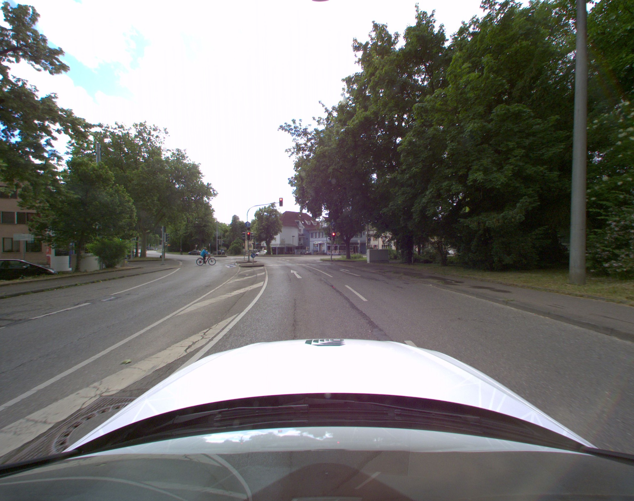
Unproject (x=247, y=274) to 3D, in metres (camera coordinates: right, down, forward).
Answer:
(-4.62, 1.55, 14.75)

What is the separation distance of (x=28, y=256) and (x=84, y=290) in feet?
101

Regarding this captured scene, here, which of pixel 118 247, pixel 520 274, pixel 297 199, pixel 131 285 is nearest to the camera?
pixel 520 274

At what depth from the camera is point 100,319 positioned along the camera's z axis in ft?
18.0

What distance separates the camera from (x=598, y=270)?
794 centimetres

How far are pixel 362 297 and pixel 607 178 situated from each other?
10.2 m

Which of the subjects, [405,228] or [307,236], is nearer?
[405,228]

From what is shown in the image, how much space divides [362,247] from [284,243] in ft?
79.2

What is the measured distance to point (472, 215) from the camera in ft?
33.5

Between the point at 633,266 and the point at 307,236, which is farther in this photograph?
the point at 307,236

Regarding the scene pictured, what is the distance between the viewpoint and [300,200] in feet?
75.4

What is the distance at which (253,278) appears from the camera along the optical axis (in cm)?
1251

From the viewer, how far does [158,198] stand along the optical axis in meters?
30.2

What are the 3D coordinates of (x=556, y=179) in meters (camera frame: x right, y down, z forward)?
(10.12, -2.95, 10.24)

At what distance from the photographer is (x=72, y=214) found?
1399cm

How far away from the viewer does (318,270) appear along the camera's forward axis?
632 inches

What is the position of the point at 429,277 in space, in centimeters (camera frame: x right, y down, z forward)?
(497, 128, 1090)

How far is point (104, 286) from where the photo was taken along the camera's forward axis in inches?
404

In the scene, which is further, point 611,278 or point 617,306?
point 611,278

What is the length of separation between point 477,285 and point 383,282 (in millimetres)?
3415

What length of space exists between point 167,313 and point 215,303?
4.14ft

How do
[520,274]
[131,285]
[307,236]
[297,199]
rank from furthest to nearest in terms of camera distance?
[307,236]
[297,199]
[131,285]
[520,274]

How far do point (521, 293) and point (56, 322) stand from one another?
39.2 ft
